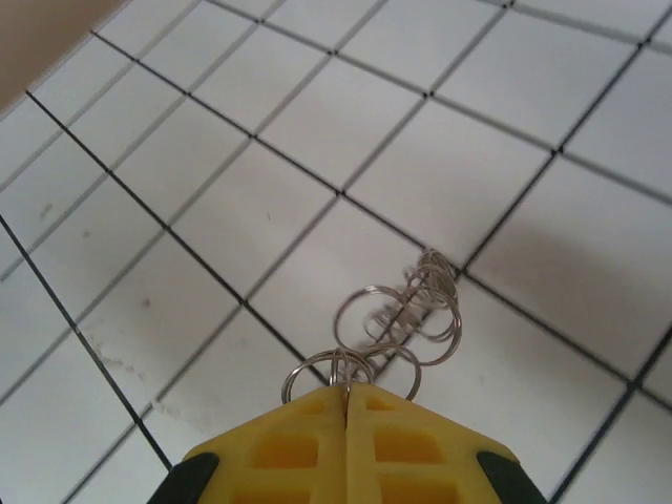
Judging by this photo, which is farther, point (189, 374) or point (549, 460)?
point (189, 374)

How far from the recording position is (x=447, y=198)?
0.877ft

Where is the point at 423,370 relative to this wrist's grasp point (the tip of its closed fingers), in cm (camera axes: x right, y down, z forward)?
(4.7, 2.9, 13.7)

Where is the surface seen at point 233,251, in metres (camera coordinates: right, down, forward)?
(-0.073, -0.004, 0.297)

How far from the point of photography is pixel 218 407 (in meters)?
0.253

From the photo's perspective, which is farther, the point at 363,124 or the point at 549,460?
the point at 363,124

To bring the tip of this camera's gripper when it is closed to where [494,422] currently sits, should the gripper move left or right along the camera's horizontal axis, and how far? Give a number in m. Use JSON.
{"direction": "right", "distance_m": 0.079}

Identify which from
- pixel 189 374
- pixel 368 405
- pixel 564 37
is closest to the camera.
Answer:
pixel 368 405

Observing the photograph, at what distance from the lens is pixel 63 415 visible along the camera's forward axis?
0.281 m

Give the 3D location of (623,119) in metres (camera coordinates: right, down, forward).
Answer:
(0.179, -0.086, 0.256)

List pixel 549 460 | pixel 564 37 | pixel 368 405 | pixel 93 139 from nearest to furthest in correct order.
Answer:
pixel 368 405
pixel 549 460
pixel 564 37
pixel 93 139

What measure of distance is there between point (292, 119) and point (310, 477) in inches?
12.25

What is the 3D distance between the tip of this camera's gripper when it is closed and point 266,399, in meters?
0.168

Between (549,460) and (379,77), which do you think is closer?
(549,460)

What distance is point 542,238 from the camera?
24.0 centimetres

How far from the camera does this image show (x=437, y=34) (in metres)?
0.328

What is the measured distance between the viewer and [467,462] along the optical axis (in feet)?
0.198

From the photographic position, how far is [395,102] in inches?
12.26

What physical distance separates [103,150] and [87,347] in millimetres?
188

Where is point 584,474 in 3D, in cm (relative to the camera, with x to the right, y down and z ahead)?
(11.6, 10.1, 19.1)

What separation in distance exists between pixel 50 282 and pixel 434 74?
346mm

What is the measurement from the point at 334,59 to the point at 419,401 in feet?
0.915

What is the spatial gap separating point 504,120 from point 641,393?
18.1 centimetres

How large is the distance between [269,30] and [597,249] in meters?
0.335

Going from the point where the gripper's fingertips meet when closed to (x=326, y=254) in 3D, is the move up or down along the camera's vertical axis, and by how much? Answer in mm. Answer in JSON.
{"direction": "up", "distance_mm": 36}

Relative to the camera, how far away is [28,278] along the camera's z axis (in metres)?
0.344

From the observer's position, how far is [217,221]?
31.2 cm
